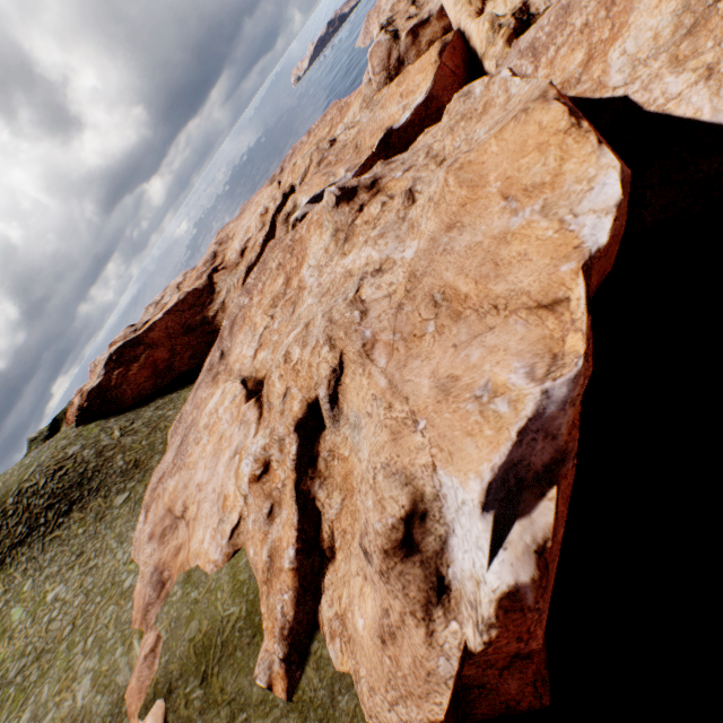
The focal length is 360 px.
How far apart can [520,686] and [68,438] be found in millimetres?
48130

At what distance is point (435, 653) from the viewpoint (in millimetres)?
11344

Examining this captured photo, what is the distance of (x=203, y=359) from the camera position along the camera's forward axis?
1871 inches

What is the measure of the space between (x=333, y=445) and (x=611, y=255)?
51.0 ft

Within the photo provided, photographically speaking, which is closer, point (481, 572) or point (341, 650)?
point (481, 572)

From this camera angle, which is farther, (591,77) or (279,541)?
(591,77)

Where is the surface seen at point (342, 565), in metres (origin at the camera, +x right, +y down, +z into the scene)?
(-0.85, 9.29, 16.47)

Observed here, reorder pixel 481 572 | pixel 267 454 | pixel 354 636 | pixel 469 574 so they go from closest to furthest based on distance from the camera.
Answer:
pixel 481 572 → pixel 469 574 → pixel 354 636 → pixel 267 454

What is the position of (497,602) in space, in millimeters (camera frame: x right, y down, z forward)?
(3595, 6370, 9547)

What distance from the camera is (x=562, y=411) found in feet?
38.5

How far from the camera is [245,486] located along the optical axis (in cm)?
2141

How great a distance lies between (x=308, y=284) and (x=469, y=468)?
80.2 feet

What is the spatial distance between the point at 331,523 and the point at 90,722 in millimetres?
16371

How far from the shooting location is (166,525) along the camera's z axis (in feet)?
84.3

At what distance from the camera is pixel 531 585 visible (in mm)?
9359

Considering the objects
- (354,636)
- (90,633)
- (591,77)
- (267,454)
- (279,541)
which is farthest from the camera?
(591,77)

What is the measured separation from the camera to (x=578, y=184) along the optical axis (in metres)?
15.4

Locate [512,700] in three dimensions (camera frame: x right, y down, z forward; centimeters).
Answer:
(486, 1094, 1165)

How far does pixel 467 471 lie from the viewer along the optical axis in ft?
38.5

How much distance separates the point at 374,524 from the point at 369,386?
616 centimetres

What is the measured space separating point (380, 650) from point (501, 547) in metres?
6.45

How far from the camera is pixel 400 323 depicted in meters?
19.2

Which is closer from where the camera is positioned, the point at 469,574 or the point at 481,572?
the point at 481,572
